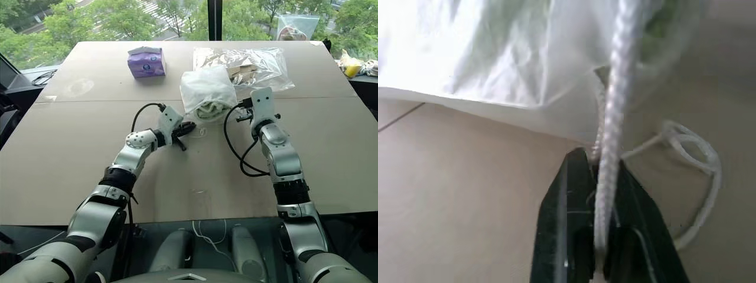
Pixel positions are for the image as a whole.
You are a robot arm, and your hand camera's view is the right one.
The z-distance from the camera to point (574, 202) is 6.3 centimeters.
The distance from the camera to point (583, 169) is 7.4 centimeters.
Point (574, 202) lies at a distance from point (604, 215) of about 0.9 centimeters.
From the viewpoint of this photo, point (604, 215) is 6.1 centimeters away.
